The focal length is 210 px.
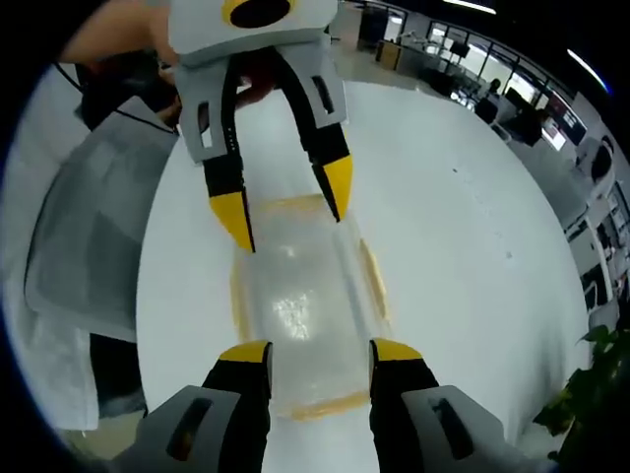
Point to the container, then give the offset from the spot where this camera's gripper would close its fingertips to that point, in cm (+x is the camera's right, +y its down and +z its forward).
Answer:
[300, 305], offset (-3.0, 1.3, 8.9)

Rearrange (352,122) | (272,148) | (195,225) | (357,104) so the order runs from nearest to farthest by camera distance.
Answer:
(195,225)
(272,148)
(352,122)
(357,104)

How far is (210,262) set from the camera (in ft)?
0.76

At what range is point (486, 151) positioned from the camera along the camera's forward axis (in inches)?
18.17

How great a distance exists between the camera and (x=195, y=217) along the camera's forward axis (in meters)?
0.26

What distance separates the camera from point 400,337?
0.20 meters

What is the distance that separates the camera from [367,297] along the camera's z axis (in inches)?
8.90

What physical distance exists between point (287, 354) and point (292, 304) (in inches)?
2.13

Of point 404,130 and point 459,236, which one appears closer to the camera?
point 459,236

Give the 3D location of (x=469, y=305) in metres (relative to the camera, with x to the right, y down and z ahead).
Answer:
(0.210, 0.089, 0.224)

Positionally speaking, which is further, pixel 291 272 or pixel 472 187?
pixel 472 187

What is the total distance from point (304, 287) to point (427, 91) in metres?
4.28

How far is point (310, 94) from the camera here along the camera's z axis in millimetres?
101

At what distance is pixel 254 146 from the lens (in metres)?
0.34

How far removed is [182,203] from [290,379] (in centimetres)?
28.5

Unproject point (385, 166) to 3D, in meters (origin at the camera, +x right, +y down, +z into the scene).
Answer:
(0.119, -0.133, 0.336)

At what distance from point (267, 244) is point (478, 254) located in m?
0.32

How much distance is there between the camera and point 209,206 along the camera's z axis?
27.0cm
